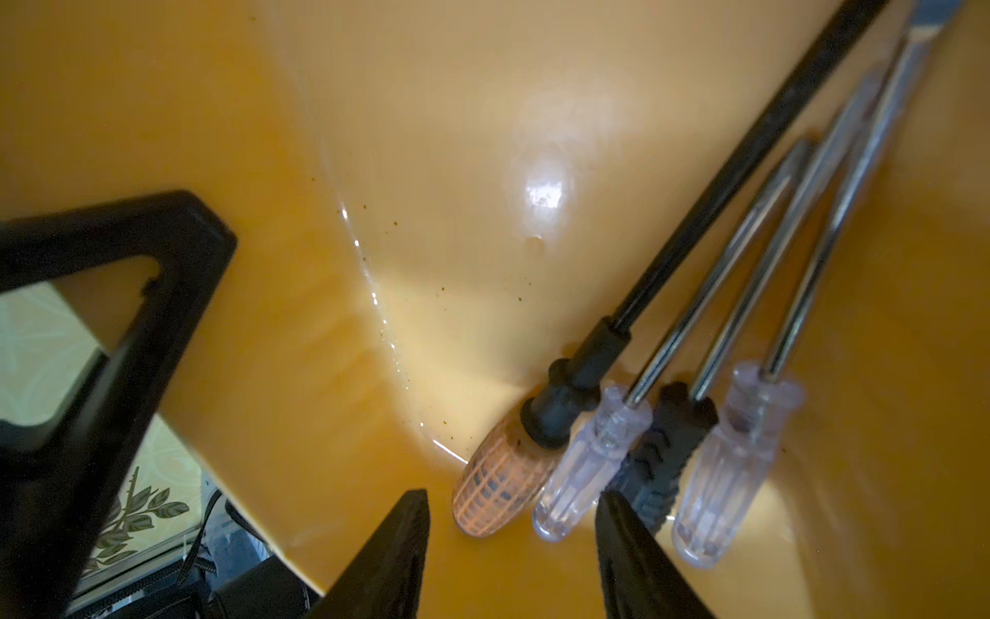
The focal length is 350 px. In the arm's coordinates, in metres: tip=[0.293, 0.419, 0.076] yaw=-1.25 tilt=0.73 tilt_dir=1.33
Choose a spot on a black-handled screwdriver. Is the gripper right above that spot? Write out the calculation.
Black-handled screwdriver: at (663, 444)
Going straight down, the gripper lands at: (543, 476)
Gap right in the image ≈ 0.031 m
Gap up in the image ≈ 0.015 m
Image right, in the arm's axes = (cos(yaw), sin(yaw)) = (cos(-1.25), sin(-1.25)) = (0.315, -0.949)
Image up, in the arm's axes = (-sin(yaw), cos(yaw)) = (0.949, 0.315)
Move = gap right · image right + gap up · image up = 0.031 · (0.315, -0.949) + 0.015 · (0.949, 0.315) = (0.024, -0.025) m
New position = tip + move = (0.293, 0.419) + (0.024, -0.025) = (0.317, 0.394) m
Length of the move = √(0.024² + (-0.025)²) = 0.035 m
Lined up (within 0.02 m)? 0.035 ≥ 0.02, so no
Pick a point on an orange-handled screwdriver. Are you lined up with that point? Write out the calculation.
Orange-handled screwdriver: at (498, 483)
Going straight down, the gripper lands at: (543, 476)
Gap right in the image ≈ -0.014 m
Gap up in the image ≈ -0.004 m
Image right, in the arm's axes = (cos(yaw), sin(yaw)) = (cos(-1.25), sin(-1.25)) = (0.315, -0.949)
Image up, in the arm's axes = (-sin(yaw), cos(yaw)) = (0.949, 0.315)
Move = gap right · image right + gap up · image up = -0.014 · (0.315, -0.949) + (-0.004) · (0.949, 0.315) = (-0.008, 0.012) m
New position = tip + move = (0.293, 0.419) + (-0.008, 0.012) = (0.285, 0.431) m
Length of the move = √((-0.008)² + 0.012²) = 0.014 m
Lined up (within 0.02 m)? 0.014 < 0.02, so yes
